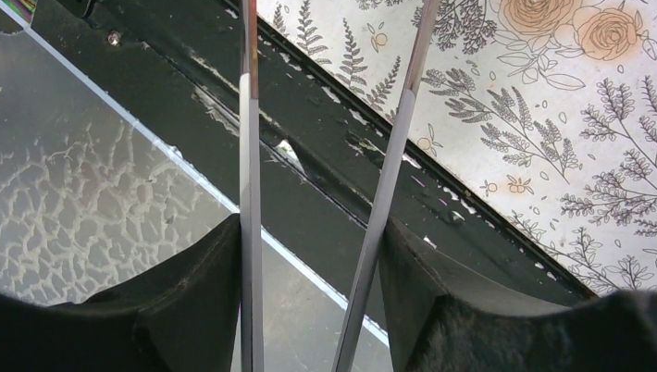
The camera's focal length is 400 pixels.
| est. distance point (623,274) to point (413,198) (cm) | 13.7 |
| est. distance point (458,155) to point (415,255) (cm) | 17.7 |
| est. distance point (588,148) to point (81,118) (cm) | 38.7 |
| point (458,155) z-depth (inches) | 10.4 |
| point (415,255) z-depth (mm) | 102 |
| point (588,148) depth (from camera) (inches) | 9.5 |
